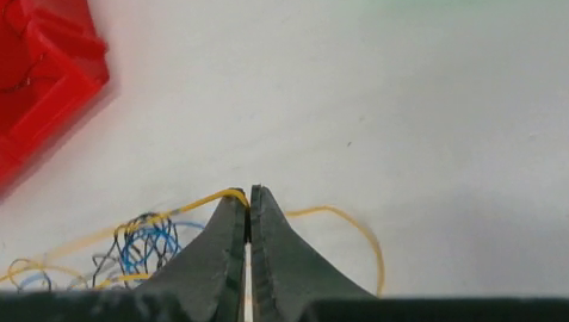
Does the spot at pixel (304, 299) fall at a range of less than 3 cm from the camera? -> no
